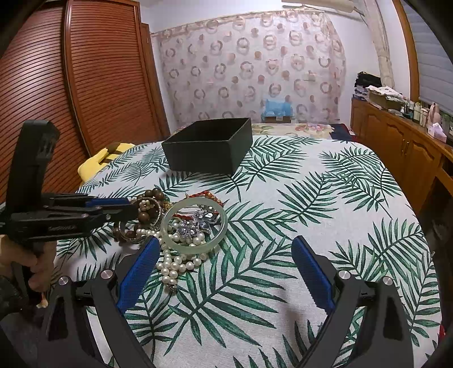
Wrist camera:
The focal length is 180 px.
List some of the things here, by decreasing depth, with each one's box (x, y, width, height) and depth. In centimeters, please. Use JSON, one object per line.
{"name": "cardboard box", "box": [262, 116, 30, 7], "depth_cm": 176.6}
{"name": "patterned curtain", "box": [158, 8, 187, 118], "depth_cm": 171.3}
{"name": "yellow chair", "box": [78, 142, 57, 41], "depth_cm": 55.1}
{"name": "black box", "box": [162, 118, 91, 57], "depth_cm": 24.4}
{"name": "pearl necklace", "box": [137, 217, 71, 74], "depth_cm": 14.1}

